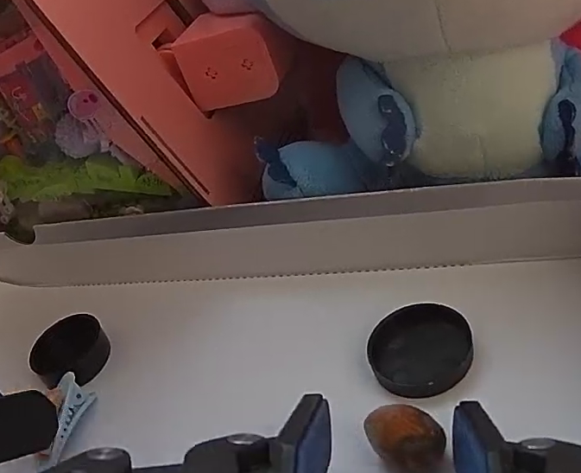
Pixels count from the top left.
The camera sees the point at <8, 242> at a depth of 29.5 cm.
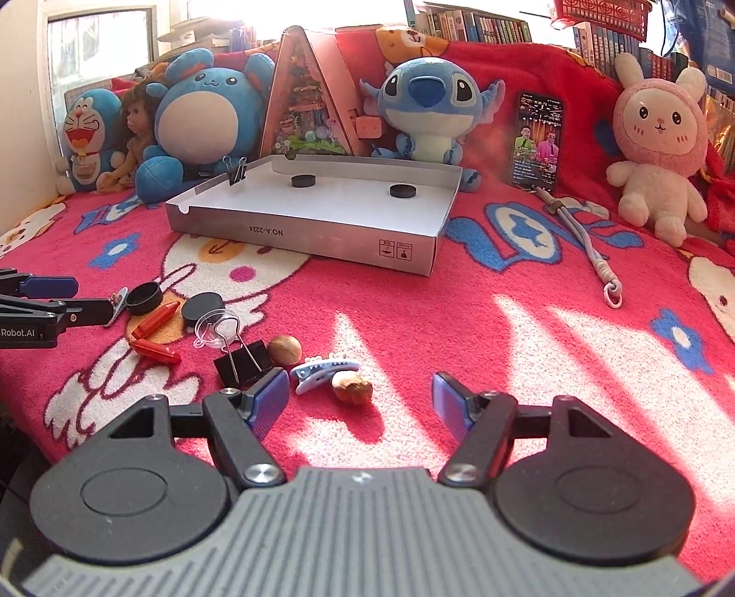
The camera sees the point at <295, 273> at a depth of 27.7 cm.
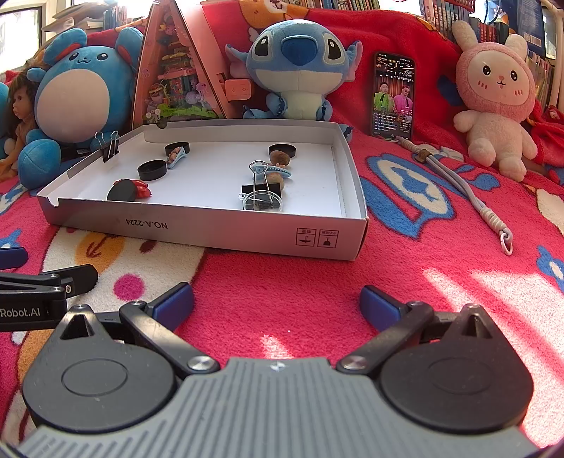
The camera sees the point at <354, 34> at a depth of 35.9 cm.
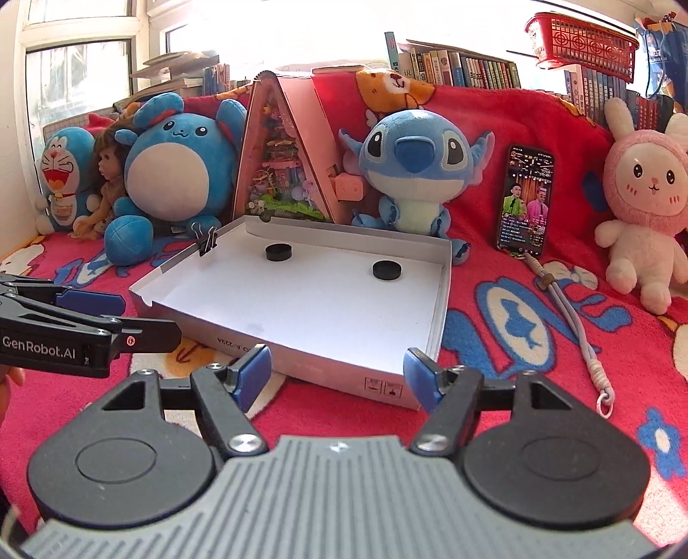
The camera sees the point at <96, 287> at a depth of 34.6 cm.
